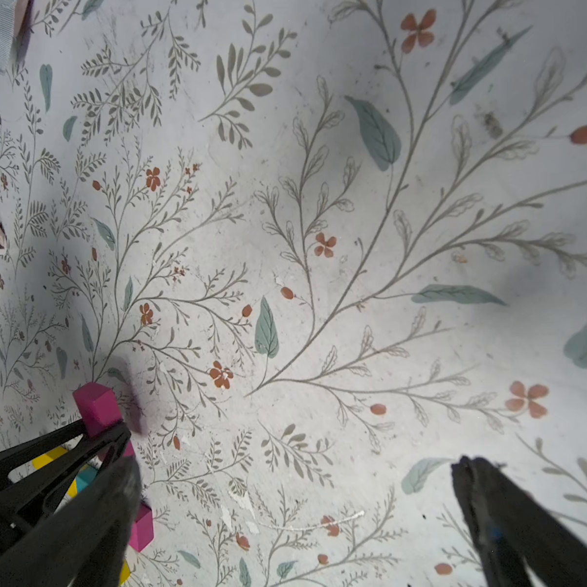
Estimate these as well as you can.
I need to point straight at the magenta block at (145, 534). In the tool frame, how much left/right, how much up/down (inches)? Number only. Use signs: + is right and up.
[-5.5, -8.4]
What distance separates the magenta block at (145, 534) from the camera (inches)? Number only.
11.1
